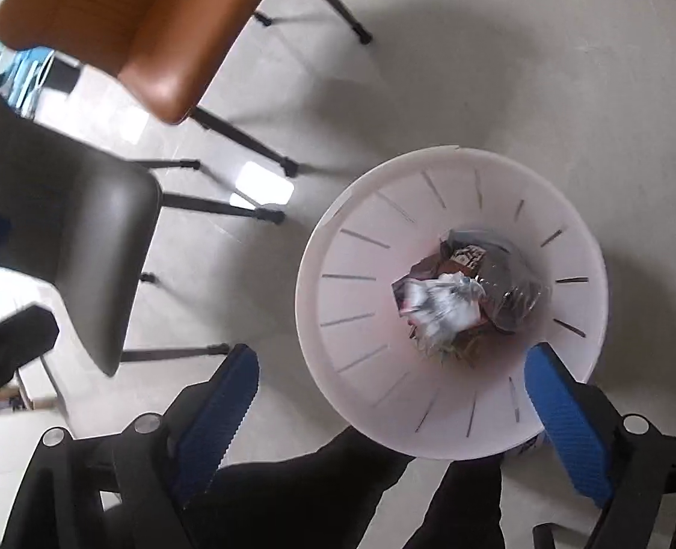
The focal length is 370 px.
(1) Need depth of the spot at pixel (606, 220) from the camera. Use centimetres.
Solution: 62.3
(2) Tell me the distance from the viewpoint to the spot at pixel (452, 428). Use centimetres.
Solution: 29.9
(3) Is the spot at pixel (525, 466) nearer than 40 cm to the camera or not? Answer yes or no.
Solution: No.
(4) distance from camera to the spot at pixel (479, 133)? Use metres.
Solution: 0.748
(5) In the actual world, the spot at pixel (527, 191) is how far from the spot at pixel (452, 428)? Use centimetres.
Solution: 21.7
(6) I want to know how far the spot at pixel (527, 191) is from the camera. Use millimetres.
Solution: 273
